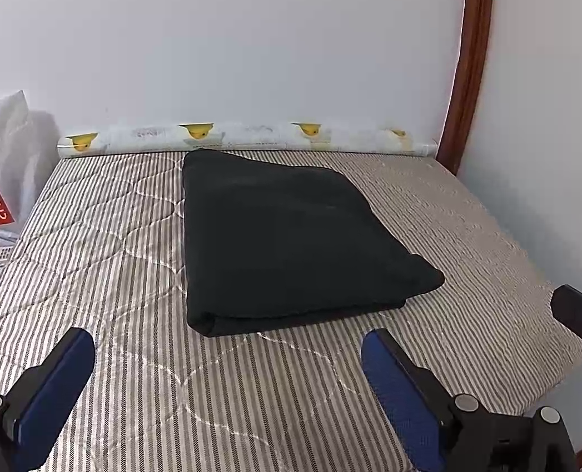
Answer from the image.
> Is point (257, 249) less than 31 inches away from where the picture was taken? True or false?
True.
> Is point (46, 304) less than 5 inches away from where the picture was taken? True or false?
False.
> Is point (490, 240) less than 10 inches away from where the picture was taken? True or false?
False.
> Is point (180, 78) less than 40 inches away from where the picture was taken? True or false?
True.
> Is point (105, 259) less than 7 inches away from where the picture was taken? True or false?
False.
